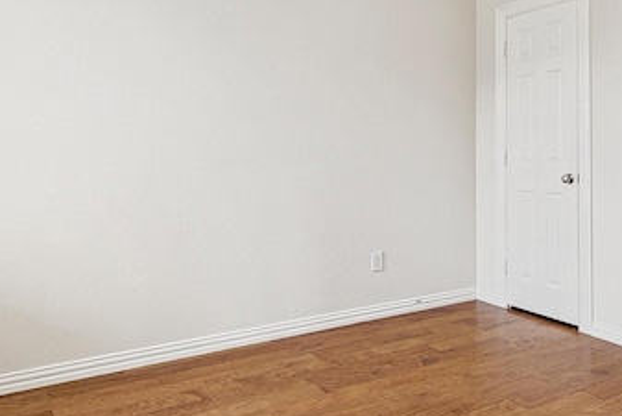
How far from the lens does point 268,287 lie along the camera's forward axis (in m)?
3.49

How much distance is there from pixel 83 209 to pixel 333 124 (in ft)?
4.80

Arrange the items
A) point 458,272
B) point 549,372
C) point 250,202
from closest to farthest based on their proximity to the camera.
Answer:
point 549,372
point 250,202
point 458,272

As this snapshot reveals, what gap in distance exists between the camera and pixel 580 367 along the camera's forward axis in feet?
9.19

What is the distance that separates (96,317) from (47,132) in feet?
3.09

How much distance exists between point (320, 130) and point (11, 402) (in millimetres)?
2029

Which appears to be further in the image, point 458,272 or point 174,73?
point 458,272

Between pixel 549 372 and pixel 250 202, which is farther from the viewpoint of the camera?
pixel 250 202

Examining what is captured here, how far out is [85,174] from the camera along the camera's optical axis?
3.00 metres

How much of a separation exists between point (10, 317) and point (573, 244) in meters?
3.01

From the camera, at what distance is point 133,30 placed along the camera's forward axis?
302 centimetres

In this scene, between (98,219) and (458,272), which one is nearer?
(98,219)

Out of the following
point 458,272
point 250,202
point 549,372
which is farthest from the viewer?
point 458,272

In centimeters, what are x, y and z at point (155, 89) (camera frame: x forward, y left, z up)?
(310, 79, 63)

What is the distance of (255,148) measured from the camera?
11.1 ft

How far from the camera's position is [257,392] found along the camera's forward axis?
2.78m

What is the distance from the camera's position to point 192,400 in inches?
108

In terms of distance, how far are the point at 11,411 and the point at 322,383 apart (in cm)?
133

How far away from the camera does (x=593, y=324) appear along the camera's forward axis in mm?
3214

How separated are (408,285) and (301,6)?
198cm

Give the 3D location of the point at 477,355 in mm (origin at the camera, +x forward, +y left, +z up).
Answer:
(3038, -908, -791)

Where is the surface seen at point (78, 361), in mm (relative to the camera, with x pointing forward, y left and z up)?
(3075, 1107, -732)

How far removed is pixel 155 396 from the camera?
2816mm
